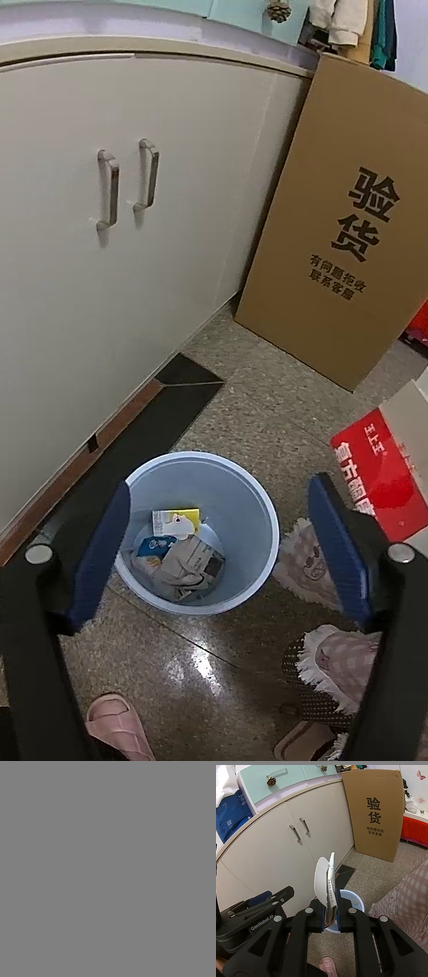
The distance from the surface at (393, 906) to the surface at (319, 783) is thirty-two inches.
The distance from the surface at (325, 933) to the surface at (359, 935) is twenty-nine inches.
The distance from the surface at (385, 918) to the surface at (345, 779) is thirty-two inches.
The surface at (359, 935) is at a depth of two inches.
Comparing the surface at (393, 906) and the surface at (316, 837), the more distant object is the surface at (316, 837).
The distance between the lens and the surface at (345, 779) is nineteen inches.
